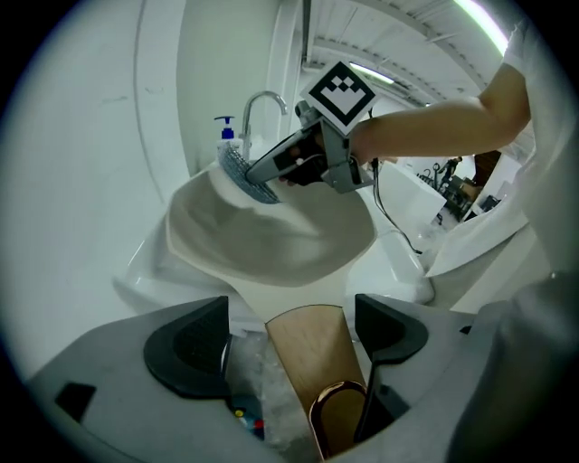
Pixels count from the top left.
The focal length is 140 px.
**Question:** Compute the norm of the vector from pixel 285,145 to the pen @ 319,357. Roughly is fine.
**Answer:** pen not found

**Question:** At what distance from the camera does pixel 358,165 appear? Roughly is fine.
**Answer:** 17 cm

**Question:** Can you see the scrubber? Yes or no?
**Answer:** yes

